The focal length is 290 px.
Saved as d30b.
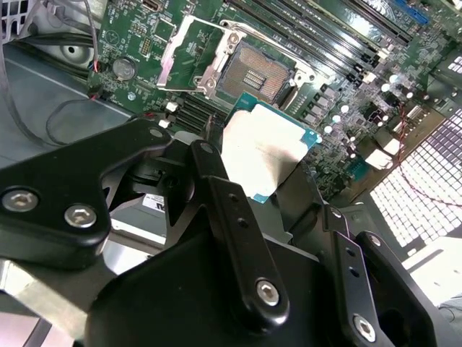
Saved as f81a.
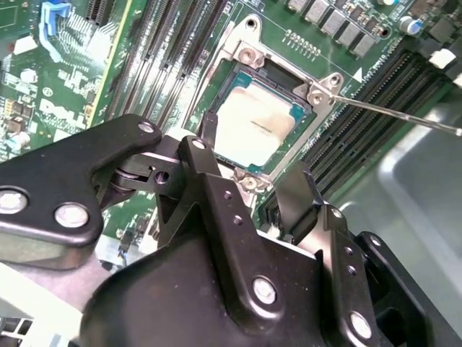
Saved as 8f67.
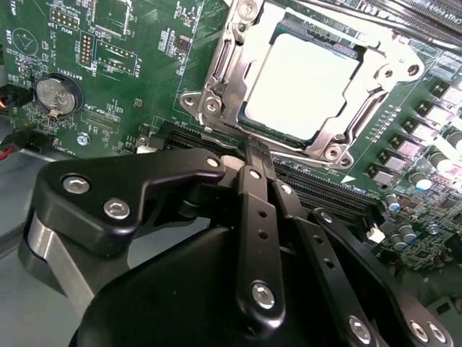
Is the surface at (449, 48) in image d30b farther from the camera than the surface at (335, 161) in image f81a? Yes.
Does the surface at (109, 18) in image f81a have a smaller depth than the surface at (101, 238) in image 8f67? No.
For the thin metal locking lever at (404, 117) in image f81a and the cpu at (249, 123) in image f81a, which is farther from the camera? cpu
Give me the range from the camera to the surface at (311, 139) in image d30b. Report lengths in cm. 14.7
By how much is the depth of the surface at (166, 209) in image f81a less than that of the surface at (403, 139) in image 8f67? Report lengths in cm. 3.9
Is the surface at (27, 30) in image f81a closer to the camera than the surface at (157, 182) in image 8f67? No.
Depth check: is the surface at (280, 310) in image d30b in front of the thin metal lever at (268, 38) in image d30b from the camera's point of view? Yes.
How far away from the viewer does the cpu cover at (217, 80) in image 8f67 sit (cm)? 13.6
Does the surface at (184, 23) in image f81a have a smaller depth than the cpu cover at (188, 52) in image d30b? Yes.
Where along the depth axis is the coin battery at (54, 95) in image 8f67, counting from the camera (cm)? 14.8
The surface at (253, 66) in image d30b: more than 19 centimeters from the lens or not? Yes.
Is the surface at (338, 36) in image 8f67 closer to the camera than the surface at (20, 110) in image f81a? Yes.
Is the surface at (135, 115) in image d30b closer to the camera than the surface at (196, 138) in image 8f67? No.
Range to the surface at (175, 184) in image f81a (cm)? 10.9
